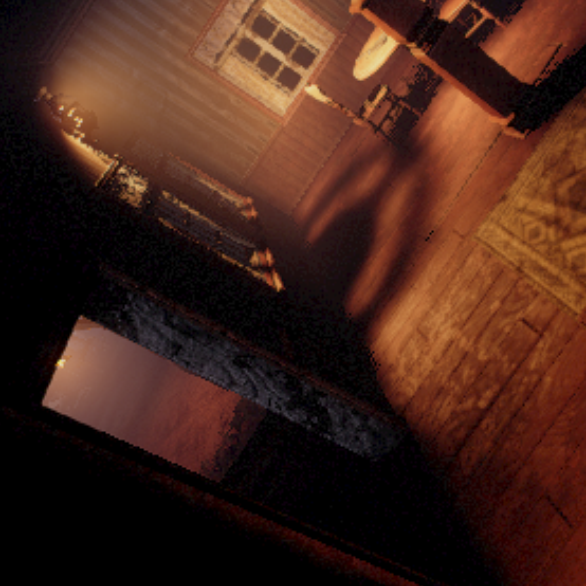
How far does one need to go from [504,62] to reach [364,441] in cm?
386

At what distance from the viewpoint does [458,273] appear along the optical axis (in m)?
4.94

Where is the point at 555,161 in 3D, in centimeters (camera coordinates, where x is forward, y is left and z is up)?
(444, -183, 92)

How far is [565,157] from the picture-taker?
171 inches

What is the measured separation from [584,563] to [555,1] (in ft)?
16.3

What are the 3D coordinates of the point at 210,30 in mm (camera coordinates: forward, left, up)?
(9140, 1099, 3618)

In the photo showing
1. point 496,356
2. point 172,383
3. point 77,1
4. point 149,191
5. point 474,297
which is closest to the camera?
point 496,356

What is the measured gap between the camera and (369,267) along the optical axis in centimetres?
649

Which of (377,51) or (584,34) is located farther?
(377,51)

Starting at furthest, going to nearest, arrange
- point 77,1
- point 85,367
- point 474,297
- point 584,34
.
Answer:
point 85,367, point 77,1, point 584,34, point 474,297

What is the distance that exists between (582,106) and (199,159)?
20.8ft

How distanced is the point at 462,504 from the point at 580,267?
4.80 feet

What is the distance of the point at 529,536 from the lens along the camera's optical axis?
318 centimetres

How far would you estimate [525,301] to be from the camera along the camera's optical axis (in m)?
4.05

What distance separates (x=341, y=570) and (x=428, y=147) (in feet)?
16.0

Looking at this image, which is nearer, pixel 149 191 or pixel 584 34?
pixel 584 34

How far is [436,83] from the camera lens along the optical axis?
7.41 metres

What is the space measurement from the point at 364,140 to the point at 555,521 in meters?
6.48

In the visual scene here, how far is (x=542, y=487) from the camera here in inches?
128

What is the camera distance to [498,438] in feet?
12.1

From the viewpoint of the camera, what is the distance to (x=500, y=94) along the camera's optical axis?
4910mm

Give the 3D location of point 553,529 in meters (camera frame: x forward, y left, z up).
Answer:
(3.08, -1.19, -1.06)

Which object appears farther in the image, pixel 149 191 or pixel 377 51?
pixel 377 51
